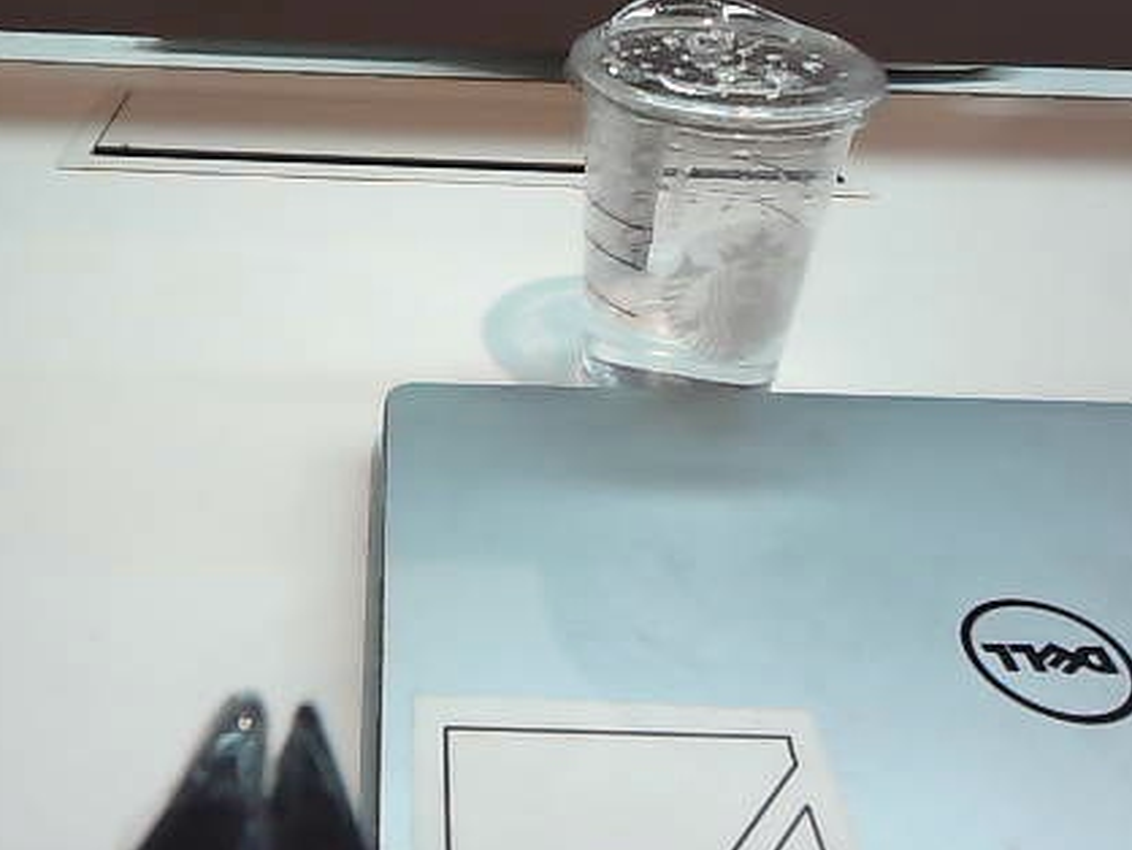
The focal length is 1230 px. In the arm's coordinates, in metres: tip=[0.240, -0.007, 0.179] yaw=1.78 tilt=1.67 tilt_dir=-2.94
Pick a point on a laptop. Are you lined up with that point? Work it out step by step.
Laptop: at (987, 588)
Where the gripper would land, going straight down: below the picture
Gap right in the picture ≈ 0.165 m
Gap up in the picture ≈ 0.190 m
Picture right, in the arm's axes = (cos(yaw), sin(yaw)) = (cos(1.78), sin(1.78)) = (-0.208, 0.978)
Picture up, in the arm's axes = (-sin(yaw), cos(yaw)) = (-0.978, -0.208)
Move = gap right · picture right + gap up · picture up = 0.165 · (-0.208, 0.978) + 0.190 · (-0.978, -0.208) = (-0.220, 0.122) m
New position = tip + move = (0.240, -0.007) + (-0.220, 0.122) = (0.020, 0.115) m
Length of the move = √((-0.220)² + 0.122²) = 0.252 m
Lined up (within 0.02 m)? 0.252 ≥ 0.02, so no
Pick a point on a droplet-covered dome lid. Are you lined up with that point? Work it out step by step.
Droplet-covered dome lid: at (691, 60)
Where the gripper would land, going straight down: below the picture
Gap right in the picture ≈ 0.100 m
Gap up in the picture ≈ 0.296 m
Picture right, in the arm's axes = (cos(yaw), sin(yaw)) = (cos(1.78), sin(1.78)) = (-0.208, 0.978)
Picture up, in the arm's axes = (-sin(yaw), cos(yaw)) = (-0.978, -0.208)
Move = gap right · picture right + gap up · picture up = 0.100 · (-0.208, 0.978) + 0.296 · (-0.978, -0.208) = (-0.310, 0.036) m
New position = tip + move = (0.240, -0.007) + (-0.310, 0.036) = (-0.070, 0.029) m
Length of the move = √((-0.310)² + 0.036²) = 0.312 m
Lined up (within 0.02 m)? 0.312 ≥ 0.02, so no
